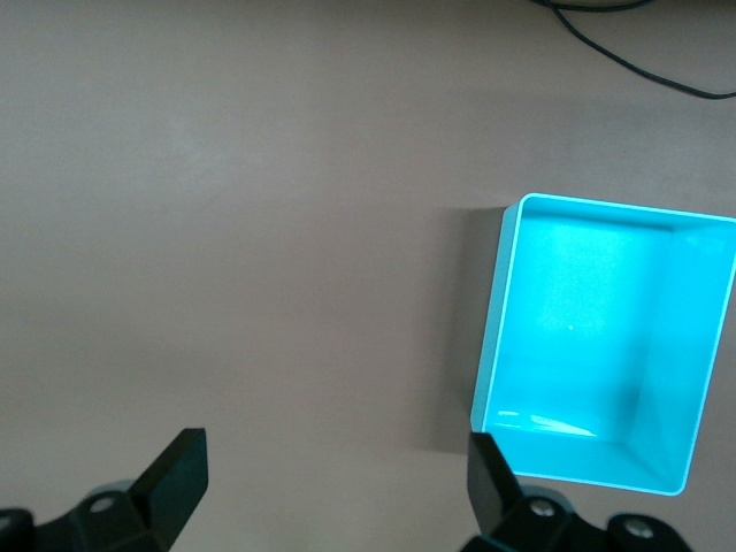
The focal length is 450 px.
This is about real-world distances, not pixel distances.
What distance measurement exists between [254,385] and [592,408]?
46.9 cm

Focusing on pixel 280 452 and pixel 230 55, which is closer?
pixel 230 55

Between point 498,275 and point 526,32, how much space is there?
30.4 centimetres

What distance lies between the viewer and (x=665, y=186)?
56.6 centimetres

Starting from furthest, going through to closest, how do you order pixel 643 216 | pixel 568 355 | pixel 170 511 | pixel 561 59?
pixel 568 355 → pixel 561 59 → pixel 643 216 → pixel 170 511

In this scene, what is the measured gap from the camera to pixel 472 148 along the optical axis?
56.9cm

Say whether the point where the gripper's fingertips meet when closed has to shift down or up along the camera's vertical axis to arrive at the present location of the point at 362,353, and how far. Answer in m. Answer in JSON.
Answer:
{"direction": "down", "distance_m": 0.044}

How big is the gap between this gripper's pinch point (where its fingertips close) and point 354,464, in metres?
0.512

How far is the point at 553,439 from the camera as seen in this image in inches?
23.60

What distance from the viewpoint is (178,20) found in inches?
22.11

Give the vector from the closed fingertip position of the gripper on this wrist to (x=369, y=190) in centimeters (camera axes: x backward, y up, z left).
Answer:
(-41.7, 17.4, -0.9)

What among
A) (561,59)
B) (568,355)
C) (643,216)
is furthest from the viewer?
(568,355)

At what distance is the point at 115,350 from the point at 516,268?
565 mm

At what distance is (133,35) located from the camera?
56.6 centimetres

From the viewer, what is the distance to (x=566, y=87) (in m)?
0.555

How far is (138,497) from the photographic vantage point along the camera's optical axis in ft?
0.370

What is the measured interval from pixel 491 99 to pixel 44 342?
696 mm

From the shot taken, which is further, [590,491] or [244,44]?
[590,491]

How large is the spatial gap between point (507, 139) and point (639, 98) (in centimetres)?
17.1

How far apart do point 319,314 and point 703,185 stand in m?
0.525

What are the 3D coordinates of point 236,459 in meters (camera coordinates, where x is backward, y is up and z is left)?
(-0.638, -0.262, 0.194)

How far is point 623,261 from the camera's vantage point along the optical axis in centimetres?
57.9

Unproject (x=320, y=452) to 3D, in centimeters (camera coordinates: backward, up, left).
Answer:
(-63.2, -24.9, 7.2)

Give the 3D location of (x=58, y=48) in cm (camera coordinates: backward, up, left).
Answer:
(-57.2, 29.7, 40.5)

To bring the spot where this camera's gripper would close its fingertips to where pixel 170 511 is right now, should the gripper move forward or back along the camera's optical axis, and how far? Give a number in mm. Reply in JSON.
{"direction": "back", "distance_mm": 41}

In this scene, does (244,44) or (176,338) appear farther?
(176,338)

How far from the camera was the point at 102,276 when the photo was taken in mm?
610
